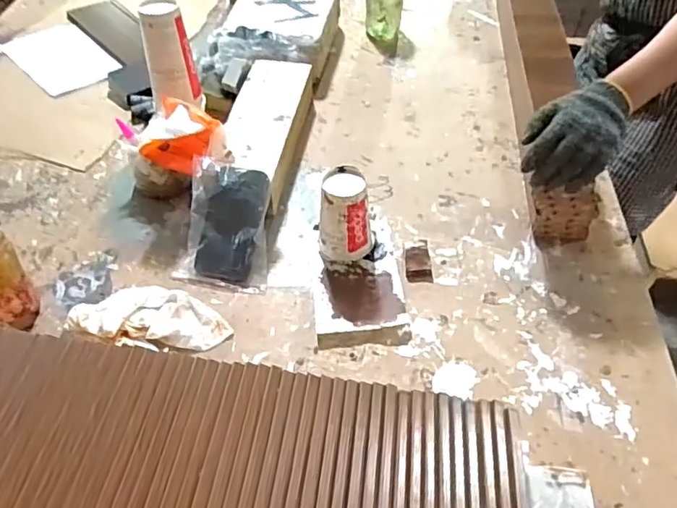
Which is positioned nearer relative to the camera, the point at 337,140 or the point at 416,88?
the point at 337,140

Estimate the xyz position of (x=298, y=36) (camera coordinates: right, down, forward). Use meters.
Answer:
(-0.081, -0.440, 1.155)

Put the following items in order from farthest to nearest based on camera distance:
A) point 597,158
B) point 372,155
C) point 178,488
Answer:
point 372,155
point 597,158
point 178,488

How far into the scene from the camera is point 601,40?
1.240 m

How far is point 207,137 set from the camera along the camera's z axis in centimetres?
87.3

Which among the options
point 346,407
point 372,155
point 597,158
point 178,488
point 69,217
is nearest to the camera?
point 178,488

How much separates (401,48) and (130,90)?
610mm

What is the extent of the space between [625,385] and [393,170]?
0.507m

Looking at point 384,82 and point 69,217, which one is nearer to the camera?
point 69,217

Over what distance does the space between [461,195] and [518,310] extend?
0.813ft

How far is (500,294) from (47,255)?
67.1cm

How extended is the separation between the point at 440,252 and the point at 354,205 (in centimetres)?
17.0

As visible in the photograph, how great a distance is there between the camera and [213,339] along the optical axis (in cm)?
75.4

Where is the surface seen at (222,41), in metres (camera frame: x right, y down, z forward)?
(-0.229, -0.419, 1.128)

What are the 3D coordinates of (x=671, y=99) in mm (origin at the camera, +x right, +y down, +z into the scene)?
(656, -304, 1125)

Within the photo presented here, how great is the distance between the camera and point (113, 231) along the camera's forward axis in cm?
90.9

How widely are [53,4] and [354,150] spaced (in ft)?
2.902

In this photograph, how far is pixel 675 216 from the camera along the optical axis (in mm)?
2167

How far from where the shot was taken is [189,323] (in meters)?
0.761

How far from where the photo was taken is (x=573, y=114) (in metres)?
0.748

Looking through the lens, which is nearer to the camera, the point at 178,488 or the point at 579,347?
the point at 178,488

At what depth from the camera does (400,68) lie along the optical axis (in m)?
1.253

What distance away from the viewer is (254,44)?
1137mm
